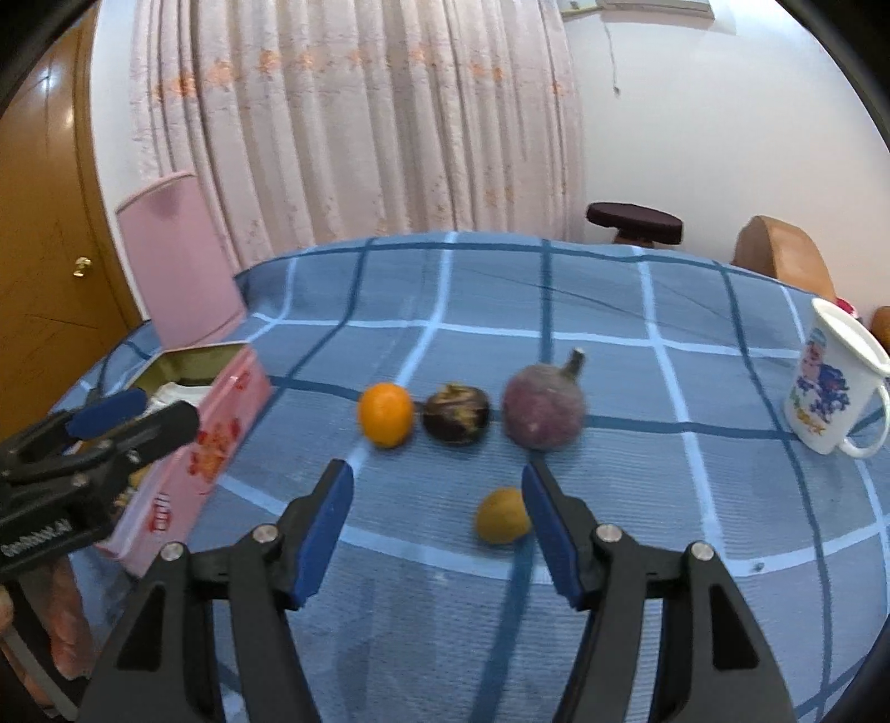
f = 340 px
Q1. Which way would a fan aimed from the orange at [384, 405] at the purple round fruit at [542, 402] push the air, left or right as seen by the camera?
A1. Right

Q2. Printed on a clear overhead transparency and flipped over, which side of the orange at [384, 405] would the purple round fruit at [542, 402] show up on, left or right?
A2. Left

Q3. In pixel coordinates where y counts downward from the top row, which of the purple round fruit at [542, 402] or the small brownish-yellow fruit at [502, 518] has the smaller y value?
A3. The purple round fruit

